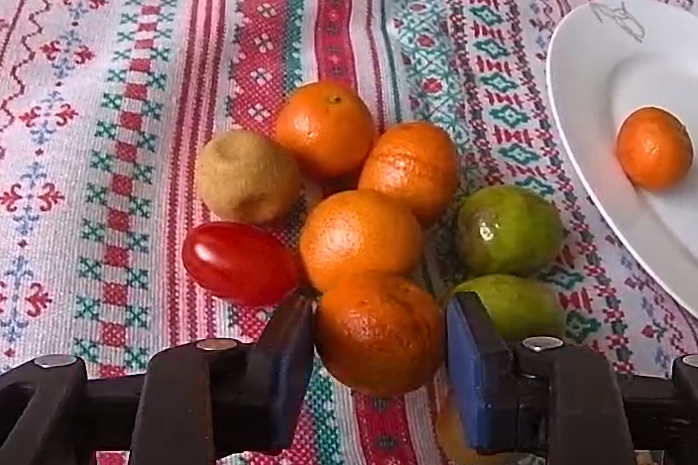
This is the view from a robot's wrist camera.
Dragging the red cherry tomato at (238, 262) to the left in the image: away from the centre or toward the centre?
away from the centre
In a per-half count of items, which half's total, right or left, does the red cherry tomato at (238, 262) add to?
left
